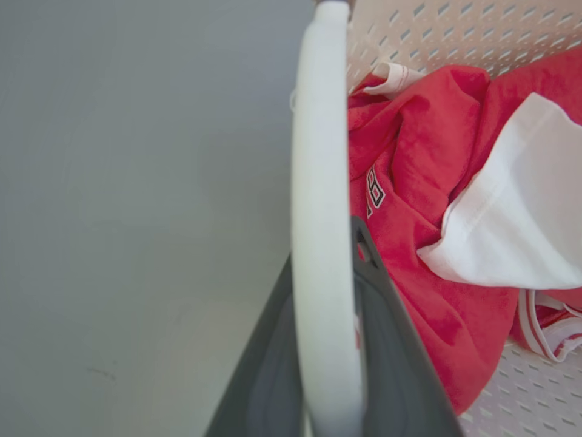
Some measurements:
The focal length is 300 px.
The estimated depth of point 196,320 from the camera is 8.6 inches.
Between point 551,360 and point 563,71, the distance is 6.7 inches.
In this photo, of point 551,360 and point 115,133, the more distant one is point 115,133.
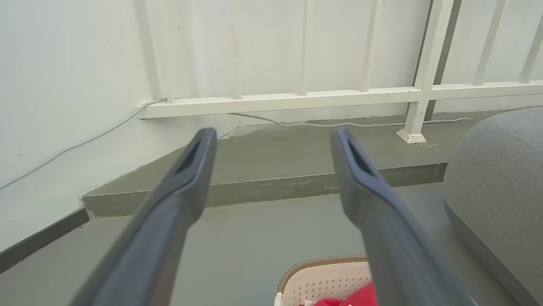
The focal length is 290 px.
The estimated depth of point 497,246 from the camera is 22.7 inches.
Between point 497,246 and point 242,61, the distance is 34.1 inches.
In this photo, of point 242,61 and point 354,303, the more distant one is point 242,61.
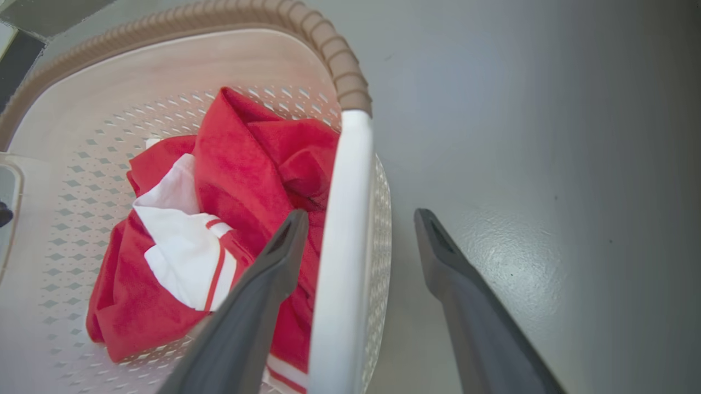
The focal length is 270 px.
The estimated depth of point 106,316 from the camera is 7.3 inches.
Between point 83,265 and point 492,327, the distance is 11.6 inches.
In this photo, of point 492,327 and point 183,80, the more distant one is point 183,80.
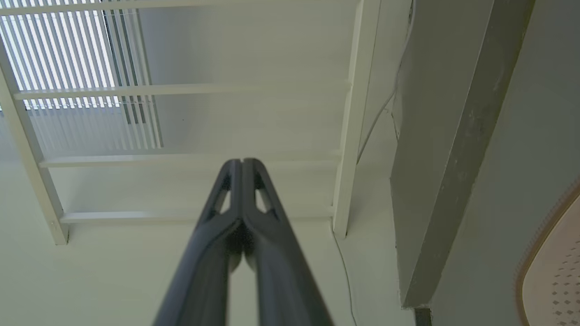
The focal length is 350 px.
The estimated depth of point 548,100 from the camera is 24.6 inches.
Between point 579,211 and point 181,45, the distance is 36.5 inches.
In this photo, of point 409,144 and point 579,211, the more distant one is point 409,144.
